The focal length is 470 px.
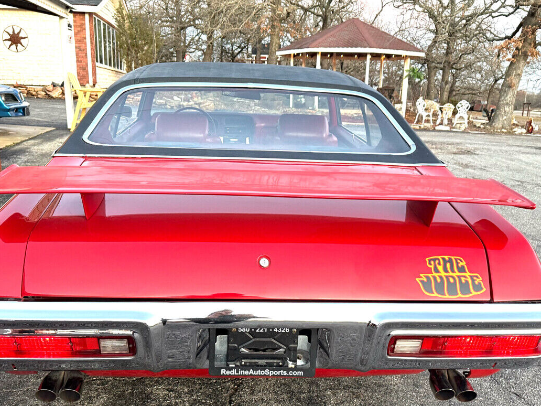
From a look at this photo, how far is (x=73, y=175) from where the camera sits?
1532 millimetres

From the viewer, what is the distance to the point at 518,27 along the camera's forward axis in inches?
718

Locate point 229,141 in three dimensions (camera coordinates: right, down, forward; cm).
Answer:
(-22, -32, 248)

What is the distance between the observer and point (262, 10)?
1807 cm

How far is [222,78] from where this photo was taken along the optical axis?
2537mm

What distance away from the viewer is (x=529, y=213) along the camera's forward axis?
605 cm

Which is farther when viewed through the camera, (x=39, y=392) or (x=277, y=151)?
(x=277, y=151)

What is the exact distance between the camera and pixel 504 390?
246 centimetres

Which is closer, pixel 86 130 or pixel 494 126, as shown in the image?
pixel 86 130

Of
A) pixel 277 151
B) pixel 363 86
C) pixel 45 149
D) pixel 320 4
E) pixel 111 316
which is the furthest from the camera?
pixel 320 4

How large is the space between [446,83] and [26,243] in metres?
29.7

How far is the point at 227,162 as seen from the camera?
6.78ft

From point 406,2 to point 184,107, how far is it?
1858 cm

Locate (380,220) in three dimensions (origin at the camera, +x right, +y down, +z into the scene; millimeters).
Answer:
(408, 64, 1765)

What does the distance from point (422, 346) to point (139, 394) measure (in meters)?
1.35

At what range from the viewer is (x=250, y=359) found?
167 cm

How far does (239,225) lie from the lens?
1.65 m

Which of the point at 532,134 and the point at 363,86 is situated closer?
the point at 363,86

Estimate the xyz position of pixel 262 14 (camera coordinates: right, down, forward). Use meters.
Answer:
(-0.33, -7.25, 18.27)

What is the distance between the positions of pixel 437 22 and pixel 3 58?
60.2ft

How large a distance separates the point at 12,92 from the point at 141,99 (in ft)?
29.3

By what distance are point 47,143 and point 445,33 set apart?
1785 centimetres

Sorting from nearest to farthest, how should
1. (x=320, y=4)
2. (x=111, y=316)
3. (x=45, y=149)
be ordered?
1. (x=111, y=316)
2. (x=45, y=149)
3. (x=320, y=4)
